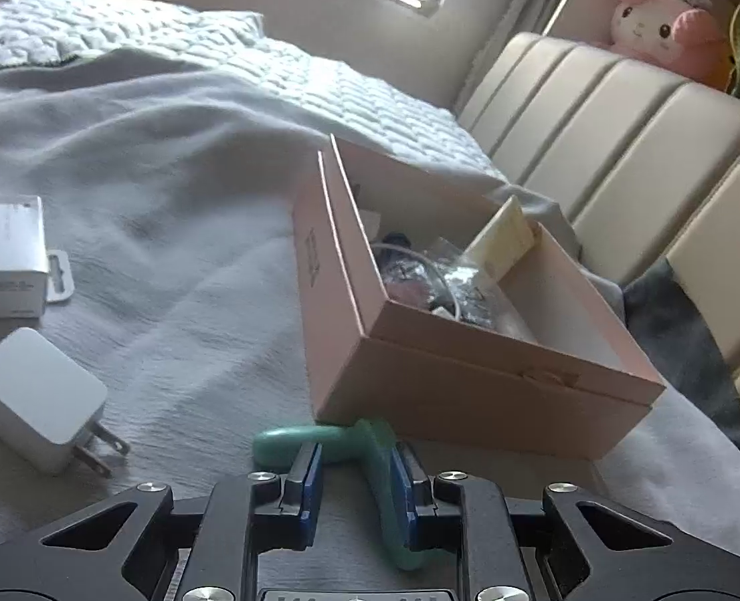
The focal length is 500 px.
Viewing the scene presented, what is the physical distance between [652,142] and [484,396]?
0.570m

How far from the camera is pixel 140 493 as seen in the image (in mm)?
84

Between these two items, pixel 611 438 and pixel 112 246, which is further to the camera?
pixel 611 438

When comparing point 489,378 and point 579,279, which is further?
point 579,279

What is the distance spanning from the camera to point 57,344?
0.582ft

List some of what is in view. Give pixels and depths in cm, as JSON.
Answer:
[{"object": "grey blanket", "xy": [153, 214], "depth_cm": 28.1}]

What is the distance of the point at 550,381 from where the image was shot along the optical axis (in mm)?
229

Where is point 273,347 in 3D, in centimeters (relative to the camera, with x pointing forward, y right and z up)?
(23.9, -4.7, -2.2)

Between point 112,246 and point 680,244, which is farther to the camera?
point 680,244

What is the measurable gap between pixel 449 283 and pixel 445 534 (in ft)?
0.801

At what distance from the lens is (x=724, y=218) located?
44.6 centimetres

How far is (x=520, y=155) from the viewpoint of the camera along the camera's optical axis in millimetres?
916

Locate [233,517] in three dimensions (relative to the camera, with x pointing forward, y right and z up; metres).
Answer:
(0.079, -0.024, -0.038)

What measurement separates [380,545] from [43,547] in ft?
0.450

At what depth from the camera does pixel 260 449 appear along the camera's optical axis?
0.591ft

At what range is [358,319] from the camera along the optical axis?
0.199 meters

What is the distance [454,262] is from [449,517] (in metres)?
0.261

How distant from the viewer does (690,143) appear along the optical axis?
0.525 m
